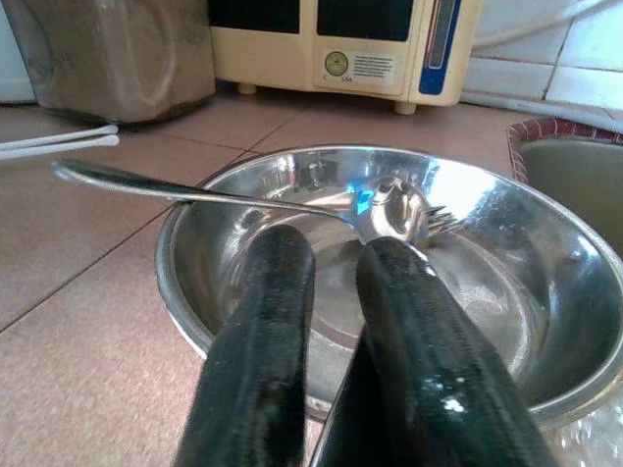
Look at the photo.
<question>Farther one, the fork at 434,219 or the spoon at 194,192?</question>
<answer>The fork.</answer>
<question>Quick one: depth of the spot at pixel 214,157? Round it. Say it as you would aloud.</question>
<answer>Twenty-seven centimetres.</answer>
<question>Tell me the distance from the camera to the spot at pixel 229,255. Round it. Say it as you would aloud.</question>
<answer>Eighteen centimetres.</answer>
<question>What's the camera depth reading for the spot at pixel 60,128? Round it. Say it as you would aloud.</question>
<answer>Thirty-one centimetres.</answer>
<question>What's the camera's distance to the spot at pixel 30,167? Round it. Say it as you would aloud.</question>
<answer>Twenty-five centimetres.</answer>
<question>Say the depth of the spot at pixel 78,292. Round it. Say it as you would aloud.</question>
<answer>Sixteen centimetres.</answer>
